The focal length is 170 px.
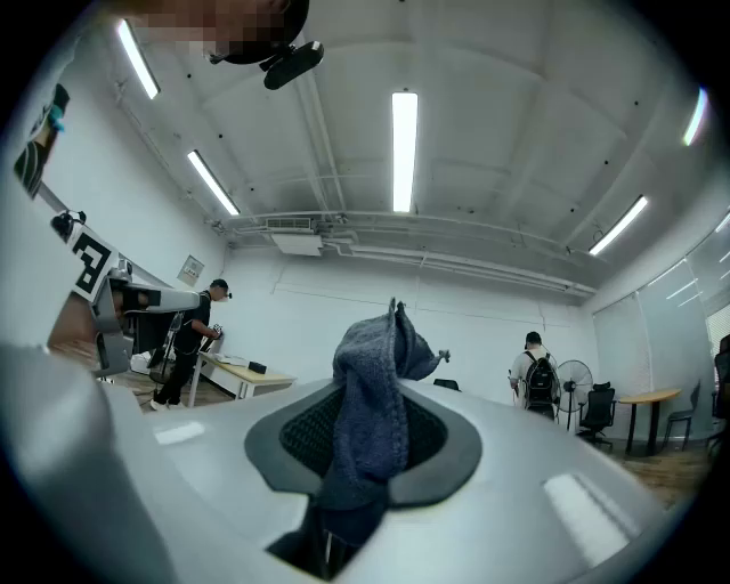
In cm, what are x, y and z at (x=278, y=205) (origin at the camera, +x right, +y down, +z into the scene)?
(-160.3, -157.9, 277.8)

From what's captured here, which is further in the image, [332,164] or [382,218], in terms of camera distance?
[382,218]

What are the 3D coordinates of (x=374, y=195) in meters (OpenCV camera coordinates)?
(0.132, -1.506, 2.492)

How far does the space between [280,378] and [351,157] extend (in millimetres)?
3020

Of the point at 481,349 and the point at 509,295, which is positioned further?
the point at 509,295

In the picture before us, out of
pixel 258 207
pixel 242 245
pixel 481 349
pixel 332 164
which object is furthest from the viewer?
pixel 242 245

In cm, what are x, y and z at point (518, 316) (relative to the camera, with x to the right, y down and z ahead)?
(255.8, 41.7, 233.2)

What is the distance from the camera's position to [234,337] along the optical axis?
8.729 feet

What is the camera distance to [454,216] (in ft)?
8.435

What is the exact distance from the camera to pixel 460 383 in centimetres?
207.8

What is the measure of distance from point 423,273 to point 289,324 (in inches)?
95.71

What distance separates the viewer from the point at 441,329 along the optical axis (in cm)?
243.5

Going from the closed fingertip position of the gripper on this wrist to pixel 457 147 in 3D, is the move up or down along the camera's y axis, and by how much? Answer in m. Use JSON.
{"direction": "up", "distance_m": 1.853}

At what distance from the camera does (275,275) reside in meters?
3.144

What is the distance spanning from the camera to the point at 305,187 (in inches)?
94.99

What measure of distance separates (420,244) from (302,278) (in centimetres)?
219.2

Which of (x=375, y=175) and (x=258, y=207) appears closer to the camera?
(x=375, y=175)

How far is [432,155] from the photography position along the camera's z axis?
180.7 cm

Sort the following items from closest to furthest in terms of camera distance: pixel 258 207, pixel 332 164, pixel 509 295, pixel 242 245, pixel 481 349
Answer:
1. pixel 332 164
2. pixel 481 349
3. pixel 509 295
4. pixel 258 207
5. pixel 242 245

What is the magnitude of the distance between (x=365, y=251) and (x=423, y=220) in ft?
3.668

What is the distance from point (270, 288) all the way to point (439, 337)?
3.061 m

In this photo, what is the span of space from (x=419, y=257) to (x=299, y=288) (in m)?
2.094

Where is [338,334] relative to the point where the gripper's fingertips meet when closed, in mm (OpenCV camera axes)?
(-421, 604, 2461)

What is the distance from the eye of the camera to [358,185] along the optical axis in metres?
2.367

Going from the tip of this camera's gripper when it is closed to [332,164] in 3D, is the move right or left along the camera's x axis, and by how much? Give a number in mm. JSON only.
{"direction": "left", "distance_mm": 439}

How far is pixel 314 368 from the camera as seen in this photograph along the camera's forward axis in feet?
7.773

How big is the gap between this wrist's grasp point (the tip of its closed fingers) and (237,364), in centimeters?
240.0
